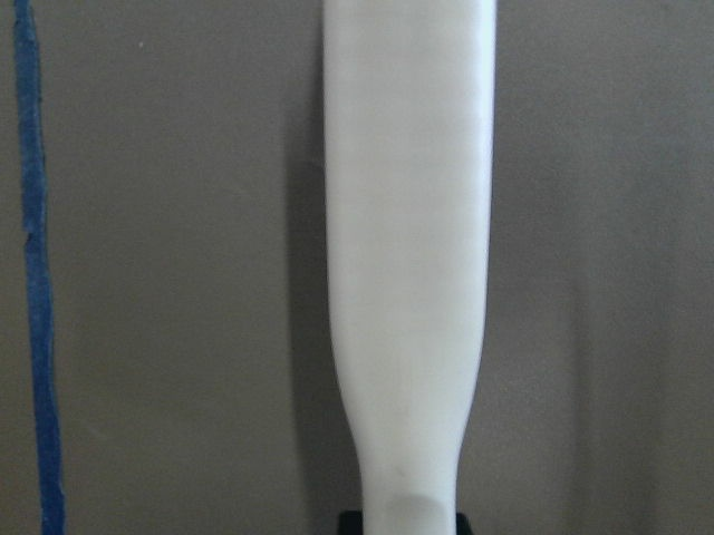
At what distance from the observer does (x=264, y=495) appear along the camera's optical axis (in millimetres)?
207

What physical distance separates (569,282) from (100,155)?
0.611 feet

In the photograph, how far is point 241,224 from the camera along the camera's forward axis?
7.83 inches

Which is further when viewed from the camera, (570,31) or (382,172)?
(570,31)

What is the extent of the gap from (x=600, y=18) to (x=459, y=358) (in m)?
0.15

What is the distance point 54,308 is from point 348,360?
151 millimetres

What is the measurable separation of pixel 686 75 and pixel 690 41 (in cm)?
1.2

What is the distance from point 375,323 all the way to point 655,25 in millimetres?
169

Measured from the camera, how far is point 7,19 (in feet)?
0.64

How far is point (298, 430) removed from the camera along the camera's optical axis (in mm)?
204

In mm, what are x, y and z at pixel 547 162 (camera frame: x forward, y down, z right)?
(194, -39, 71)

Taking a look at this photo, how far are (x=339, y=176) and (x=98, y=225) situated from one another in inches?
5.25

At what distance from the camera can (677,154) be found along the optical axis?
0.19m

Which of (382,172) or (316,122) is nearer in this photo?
(382,172)

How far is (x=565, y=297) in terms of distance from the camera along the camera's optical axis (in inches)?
7.79

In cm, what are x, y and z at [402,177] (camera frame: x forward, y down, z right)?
(10.4, -1.8, 0.9)

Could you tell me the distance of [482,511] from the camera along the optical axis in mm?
205

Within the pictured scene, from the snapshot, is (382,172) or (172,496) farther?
(172,496)

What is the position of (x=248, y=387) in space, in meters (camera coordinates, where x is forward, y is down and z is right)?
(0.204, 0.048, -0.043)

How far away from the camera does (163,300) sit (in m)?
0.20

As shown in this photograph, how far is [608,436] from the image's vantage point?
20.1 centimetres
